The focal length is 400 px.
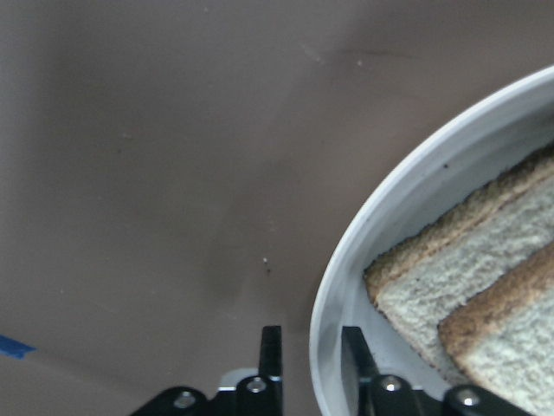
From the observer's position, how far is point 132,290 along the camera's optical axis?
0.193m

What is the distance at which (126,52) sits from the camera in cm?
16.3

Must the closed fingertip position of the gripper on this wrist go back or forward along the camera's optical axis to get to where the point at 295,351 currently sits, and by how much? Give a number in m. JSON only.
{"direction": "back", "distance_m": 0.024}

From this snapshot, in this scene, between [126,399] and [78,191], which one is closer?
[78,191]

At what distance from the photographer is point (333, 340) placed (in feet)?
0.615

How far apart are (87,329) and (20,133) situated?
0.316 feet

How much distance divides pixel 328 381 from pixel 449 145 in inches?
4.48

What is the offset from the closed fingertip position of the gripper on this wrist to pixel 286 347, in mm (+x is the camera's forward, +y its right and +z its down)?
(49, -9, 14)

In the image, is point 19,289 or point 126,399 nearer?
point 19,289

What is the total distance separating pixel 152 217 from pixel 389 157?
0.371ft

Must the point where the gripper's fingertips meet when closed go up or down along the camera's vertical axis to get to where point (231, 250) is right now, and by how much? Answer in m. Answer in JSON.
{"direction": "up", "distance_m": 0.038}

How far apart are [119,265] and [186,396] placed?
99mm

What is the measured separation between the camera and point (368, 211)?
18.2cm

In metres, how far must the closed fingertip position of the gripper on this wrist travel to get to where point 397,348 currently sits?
0.056

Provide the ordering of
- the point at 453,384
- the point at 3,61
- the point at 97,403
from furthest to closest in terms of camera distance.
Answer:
the point at 97,403
the point at 453,384
the point at 3,61

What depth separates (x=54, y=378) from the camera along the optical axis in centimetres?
20.1

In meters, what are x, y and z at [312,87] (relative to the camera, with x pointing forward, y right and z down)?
(0.175, 0.015, -0.053)

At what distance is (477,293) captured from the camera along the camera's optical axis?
0.568 feet

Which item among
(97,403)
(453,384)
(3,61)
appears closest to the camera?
(3,61)

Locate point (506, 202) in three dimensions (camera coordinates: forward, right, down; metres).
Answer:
(0.167, 0.095, -0.003)

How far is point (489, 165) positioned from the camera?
173 millimetres

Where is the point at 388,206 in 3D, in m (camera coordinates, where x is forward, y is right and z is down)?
(0.180, 0.049, -0.001)

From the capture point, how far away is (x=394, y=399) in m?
0.106

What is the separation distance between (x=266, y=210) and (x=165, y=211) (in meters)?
0.046

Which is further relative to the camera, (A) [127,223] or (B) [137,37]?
(A) [127,223]

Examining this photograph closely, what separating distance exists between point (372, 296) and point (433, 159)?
0.216 feet

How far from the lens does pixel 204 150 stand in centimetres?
17.8
